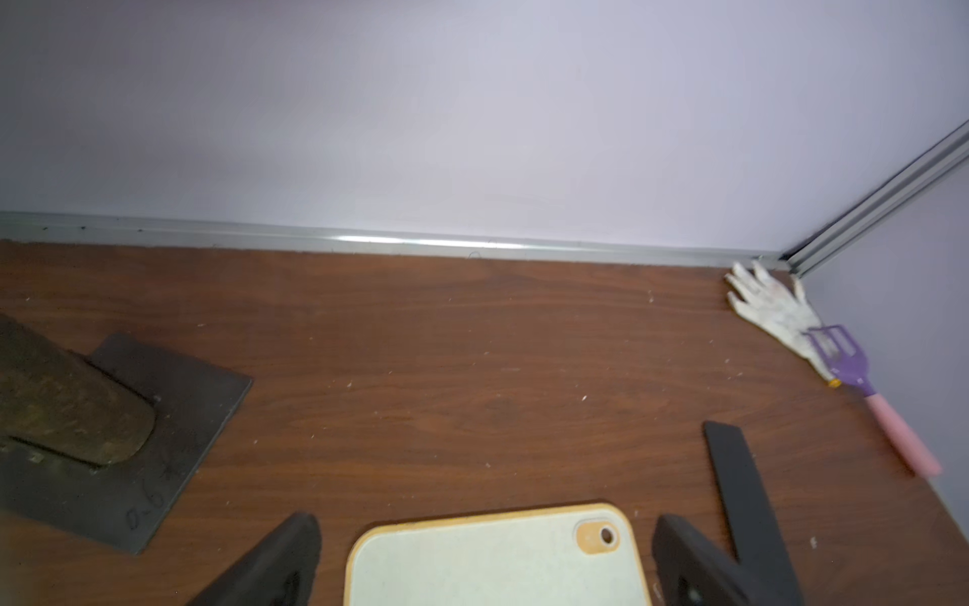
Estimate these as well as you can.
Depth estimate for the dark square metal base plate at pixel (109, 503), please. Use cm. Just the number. 26.4
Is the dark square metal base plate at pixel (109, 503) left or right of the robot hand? left
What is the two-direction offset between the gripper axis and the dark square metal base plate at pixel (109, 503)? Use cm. 29.4 to the left, 15.1 down
